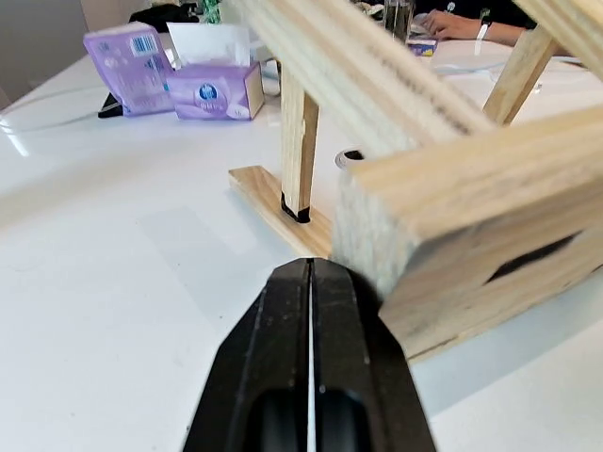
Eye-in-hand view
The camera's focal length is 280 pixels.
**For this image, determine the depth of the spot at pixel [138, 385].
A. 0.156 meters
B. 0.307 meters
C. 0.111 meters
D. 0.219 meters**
A

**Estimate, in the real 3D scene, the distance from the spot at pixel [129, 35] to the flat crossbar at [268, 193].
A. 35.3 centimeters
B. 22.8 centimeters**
A

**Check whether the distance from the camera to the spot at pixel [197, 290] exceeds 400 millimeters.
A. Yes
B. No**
B

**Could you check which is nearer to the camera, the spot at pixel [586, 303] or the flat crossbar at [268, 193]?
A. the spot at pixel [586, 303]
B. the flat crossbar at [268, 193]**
A

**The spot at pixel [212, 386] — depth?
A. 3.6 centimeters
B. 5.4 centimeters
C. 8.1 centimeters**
B

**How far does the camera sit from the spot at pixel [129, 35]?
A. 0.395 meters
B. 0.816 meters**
A

